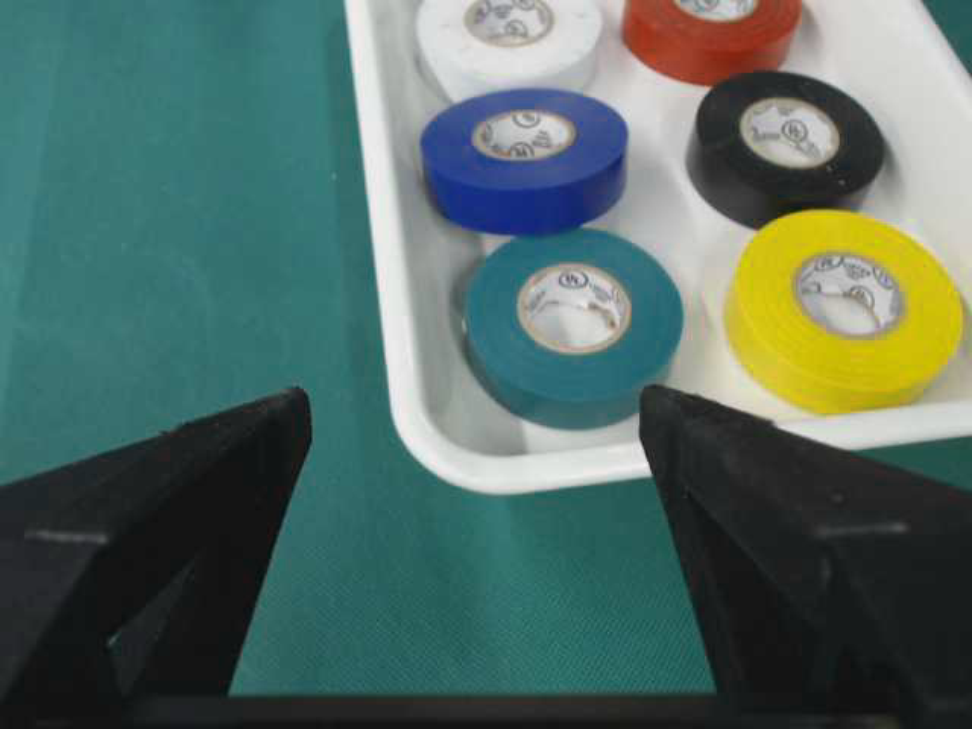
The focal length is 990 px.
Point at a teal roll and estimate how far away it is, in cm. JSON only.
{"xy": [574, 318], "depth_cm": 34.2}
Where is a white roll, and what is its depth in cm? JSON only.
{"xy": [483, 46], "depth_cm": 39.5}
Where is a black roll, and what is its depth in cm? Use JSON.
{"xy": [817, 160], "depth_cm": 36.4}
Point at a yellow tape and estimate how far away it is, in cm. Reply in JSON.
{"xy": [817, 251], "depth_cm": 33.6}
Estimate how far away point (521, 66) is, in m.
0.39
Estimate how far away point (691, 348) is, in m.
0.34
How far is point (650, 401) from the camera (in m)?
0.15
